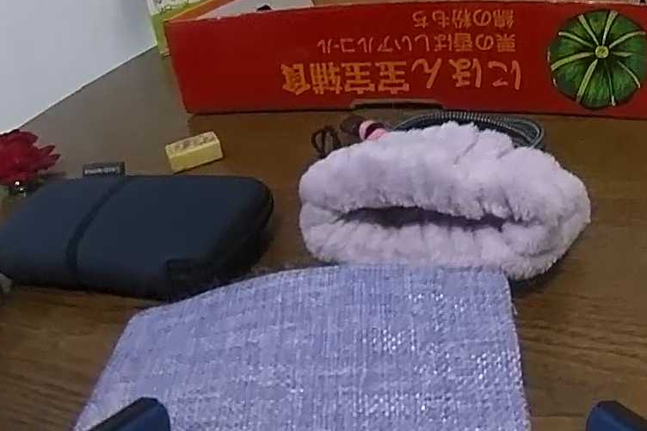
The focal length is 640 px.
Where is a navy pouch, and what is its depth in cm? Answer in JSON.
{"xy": [165, 237], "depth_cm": 23.9}
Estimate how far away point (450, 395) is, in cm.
16.9
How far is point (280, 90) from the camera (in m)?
0.404
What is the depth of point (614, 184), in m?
0.285
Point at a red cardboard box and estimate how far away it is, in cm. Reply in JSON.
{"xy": [505, 31], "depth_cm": 33.7}
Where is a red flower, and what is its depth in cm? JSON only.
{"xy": [13, 159], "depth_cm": 35.6}
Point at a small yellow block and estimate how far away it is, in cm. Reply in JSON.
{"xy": [194, 151], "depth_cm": 35.2}
